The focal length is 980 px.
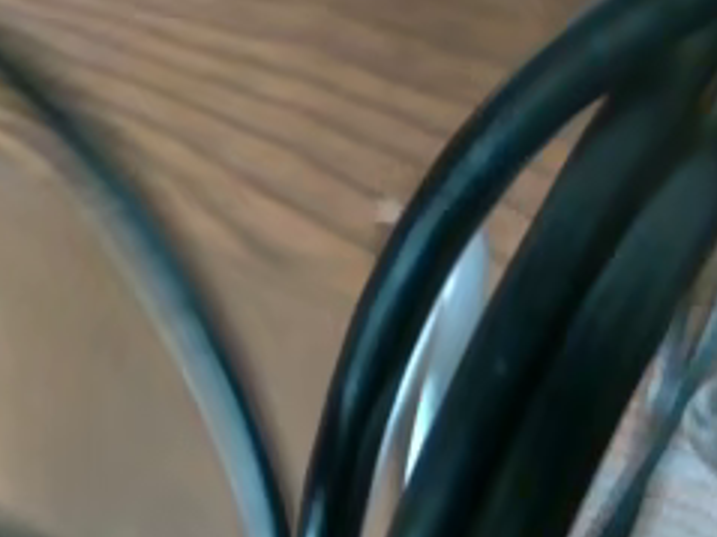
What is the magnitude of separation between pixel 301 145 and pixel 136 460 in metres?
0.149

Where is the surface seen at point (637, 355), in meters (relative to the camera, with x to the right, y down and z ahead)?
(0.023, 0.007, 0.080)

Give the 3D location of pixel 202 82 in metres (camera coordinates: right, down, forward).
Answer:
(-0.055, -0.064, 0.347)

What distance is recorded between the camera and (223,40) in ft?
1.110

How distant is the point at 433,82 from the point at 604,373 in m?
0.202

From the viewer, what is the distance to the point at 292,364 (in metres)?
0.311

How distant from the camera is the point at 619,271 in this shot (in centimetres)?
8.0

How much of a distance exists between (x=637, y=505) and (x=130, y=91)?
24.8cm

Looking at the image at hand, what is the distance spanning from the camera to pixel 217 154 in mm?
339

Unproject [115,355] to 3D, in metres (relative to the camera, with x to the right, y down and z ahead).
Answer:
(-0.098, 0.035, 0.387)

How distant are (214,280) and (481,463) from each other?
271mm

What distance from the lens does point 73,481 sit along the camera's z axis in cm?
41.2

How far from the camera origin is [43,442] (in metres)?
0.429

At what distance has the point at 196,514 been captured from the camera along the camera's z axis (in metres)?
0.347

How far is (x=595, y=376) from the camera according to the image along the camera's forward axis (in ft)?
0.256

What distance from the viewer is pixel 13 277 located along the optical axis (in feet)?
1.474

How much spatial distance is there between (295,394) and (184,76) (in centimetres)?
12.5
